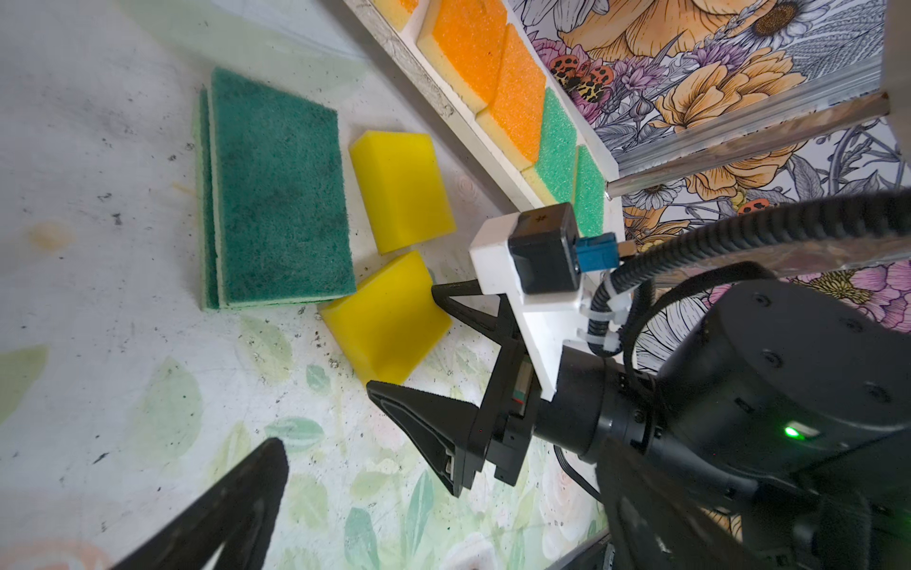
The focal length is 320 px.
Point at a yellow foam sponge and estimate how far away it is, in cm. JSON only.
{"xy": [387, 325], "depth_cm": 23.3}
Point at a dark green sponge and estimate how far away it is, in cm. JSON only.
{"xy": [283, 250], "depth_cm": 17.3}
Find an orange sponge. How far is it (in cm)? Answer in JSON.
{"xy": [510, 119], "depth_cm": 28.2}
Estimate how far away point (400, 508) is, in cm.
24.5
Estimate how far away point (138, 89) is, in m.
0.173
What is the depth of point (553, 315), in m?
0.163
